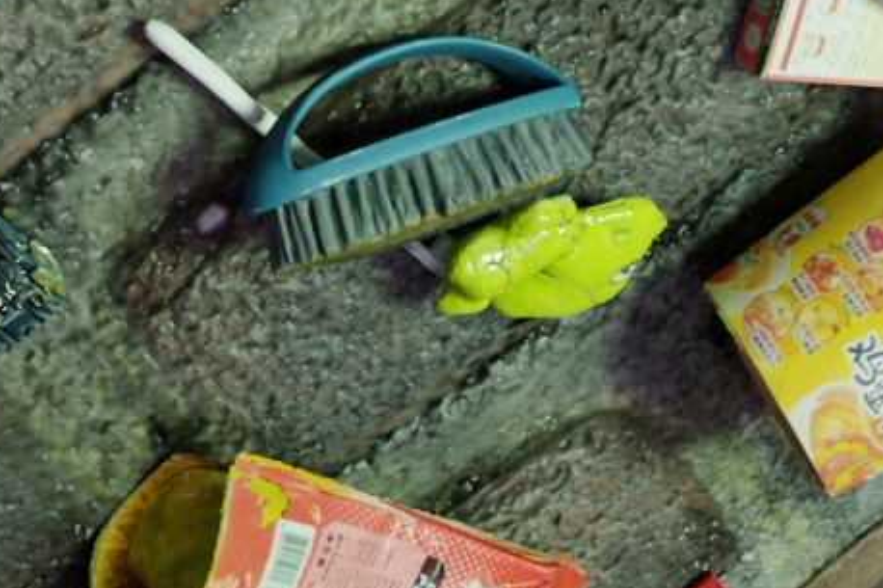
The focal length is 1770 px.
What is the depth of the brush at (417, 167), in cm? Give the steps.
Edge pixels: (242, 201), (577, 90)
Physical size across the view ≈ 13.2 cm
Size in the image = √((577 − 242)² + (201 − 90)²) = 353 px
Distance from the camera = focal length × physical size ÷ size in the image = 1770 × 13.2 ÷ 353 = 66.2 cm
